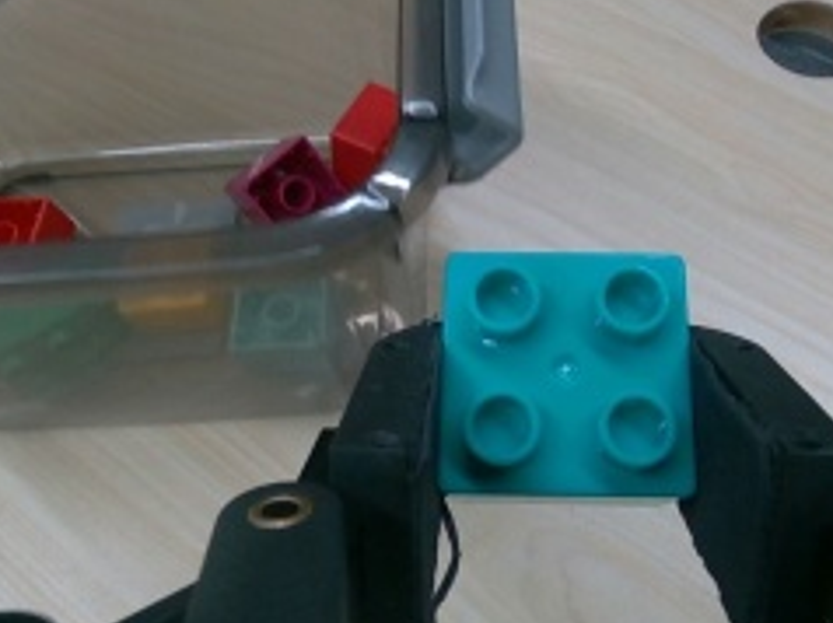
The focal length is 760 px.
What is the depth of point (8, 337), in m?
0.186
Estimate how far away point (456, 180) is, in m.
0.182
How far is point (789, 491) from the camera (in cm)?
7.0
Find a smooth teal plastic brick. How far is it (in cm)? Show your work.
Location: (565, 404)
Edge pixels: (568, 257), (568, 495)
Span in pixels = 495 - 257 = 238 px
Real span ≈ 3.0 cm
Distance = focal length * real span / span in pixels = 760 * 3.0 / 238 = 9.6 cm
